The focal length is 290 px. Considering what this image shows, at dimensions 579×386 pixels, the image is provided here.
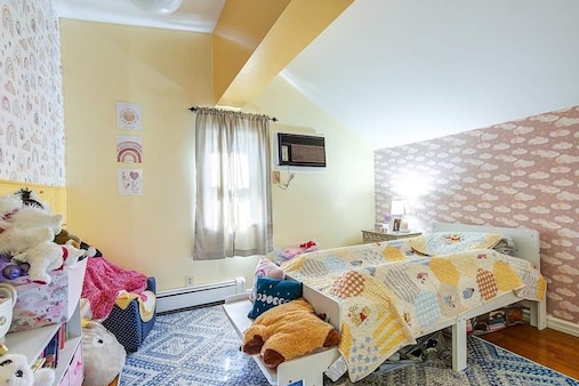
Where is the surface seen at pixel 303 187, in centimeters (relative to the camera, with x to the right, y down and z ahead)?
(19, -6, 368)

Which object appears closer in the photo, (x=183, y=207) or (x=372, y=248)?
(x=372, y=248)

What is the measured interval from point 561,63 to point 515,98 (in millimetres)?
419

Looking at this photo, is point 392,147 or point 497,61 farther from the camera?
point 392,147

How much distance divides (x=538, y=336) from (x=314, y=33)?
2.82m

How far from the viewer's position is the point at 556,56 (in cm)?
187

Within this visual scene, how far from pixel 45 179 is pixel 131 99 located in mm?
1170

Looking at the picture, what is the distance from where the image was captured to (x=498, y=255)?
2137 millimetres

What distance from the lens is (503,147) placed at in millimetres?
2567

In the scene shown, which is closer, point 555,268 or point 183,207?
point 555,268

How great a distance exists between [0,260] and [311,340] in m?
1.22

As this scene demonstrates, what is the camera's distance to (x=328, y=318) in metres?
1.49

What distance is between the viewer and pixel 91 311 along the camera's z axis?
82.3 inches

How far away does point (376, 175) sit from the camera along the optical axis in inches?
161

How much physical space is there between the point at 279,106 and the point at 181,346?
268 centimetres

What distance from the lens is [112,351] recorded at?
1.88 metres

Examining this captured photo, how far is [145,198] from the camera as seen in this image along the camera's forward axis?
2.95 meters

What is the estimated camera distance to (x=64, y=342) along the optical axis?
150 cm

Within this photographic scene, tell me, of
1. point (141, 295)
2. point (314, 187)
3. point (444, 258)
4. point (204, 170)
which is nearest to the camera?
point (444, 258)

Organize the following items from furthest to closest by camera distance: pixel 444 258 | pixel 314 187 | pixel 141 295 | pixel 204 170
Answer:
pixel 314 187 → pixel 204 170 → pixel 141 295 → pixel 444 258

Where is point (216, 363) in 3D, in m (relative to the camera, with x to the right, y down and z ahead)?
(-0.50, 1.19, 2.01)

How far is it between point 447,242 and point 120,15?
12.0 feet

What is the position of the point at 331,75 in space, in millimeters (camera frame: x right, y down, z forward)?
(471, -1260, 3130)
